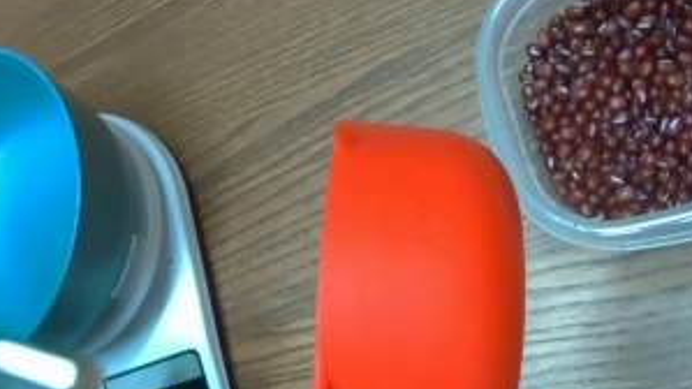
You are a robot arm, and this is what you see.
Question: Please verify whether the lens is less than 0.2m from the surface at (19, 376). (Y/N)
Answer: N

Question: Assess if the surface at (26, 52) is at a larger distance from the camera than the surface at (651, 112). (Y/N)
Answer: Y

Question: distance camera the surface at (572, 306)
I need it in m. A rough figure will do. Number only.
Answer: 0.34

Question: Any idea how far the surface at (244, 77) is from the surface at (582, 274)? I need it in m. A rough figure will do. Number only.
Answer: 0.22

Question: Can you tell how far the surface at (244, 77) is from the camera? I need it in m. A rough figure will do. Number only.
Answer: 0.44

